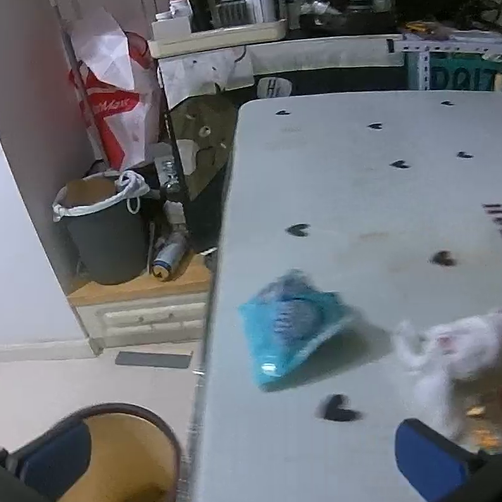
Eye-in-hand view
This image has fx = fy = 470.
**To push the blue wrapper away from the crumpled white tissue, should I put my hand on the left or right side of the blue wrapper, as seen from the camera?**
Right

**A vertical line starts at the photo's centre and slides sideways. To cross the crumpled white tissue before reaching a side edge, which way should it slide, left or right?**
Right

